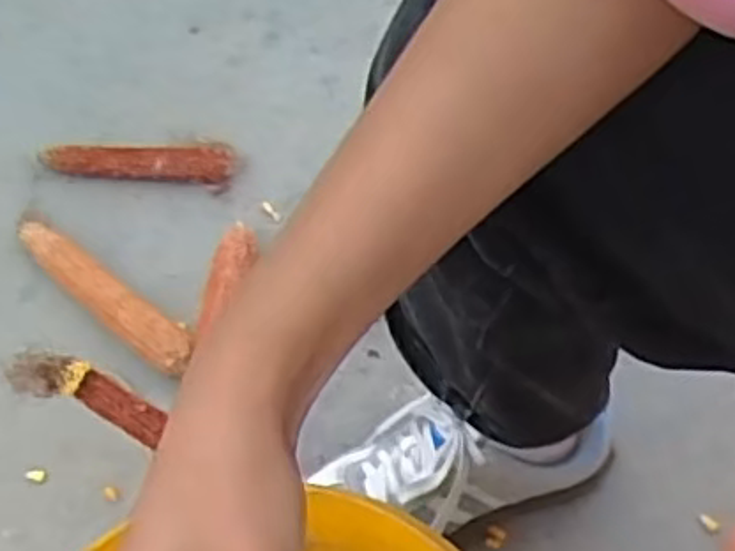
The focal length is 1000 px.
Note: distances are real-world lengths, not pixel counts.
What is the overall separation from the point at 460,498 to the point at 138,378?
0.303 m

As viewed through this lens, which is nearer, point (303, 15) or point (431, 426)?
point (431, 426)

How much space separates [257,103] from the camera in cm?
98.2

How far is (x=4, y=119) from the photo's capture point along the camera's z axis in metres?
0.936

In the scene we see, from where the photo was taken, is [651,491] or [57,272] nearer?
[651,491]

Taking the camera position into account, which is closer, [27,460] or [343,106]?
[27,460]

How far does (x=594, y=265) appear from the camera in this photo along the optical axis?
38.3 cm

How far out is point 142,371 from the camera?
0.829 meters

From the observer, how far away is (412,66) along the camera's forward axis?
294 mm

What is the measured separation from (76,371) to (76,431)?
0.140 meters

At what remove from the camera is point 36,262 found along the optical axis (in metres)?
0.864

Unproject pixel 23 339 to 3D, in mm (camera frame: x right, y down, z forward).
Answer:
(-288, 54, 838)

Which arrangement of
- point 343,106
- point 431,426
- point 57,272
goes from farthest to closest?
point 343,106, point 57,272, point 431,426

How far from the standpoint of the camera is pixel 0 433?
31.16 inches

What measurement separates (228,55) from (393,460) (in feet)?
1.610

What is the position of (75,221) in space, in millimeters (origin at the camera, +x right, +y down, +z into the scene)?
(-259, -48, 887)

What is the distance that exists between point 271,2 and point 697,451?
607 mm

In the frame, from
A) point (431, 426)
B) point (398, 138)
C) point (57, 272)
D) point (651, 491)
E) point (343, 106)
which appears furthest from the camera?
point (343, 106)

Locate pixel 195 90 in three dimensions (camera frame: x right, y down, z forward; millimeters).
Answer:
(-169, -181, 980)

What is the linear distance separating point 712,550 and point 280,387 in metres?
0.541

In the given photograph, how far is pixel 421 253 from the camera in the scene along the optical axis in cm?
30.4

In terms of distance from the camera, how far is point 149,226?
882 mm

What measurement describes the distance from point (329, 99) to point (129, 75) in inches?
8.30
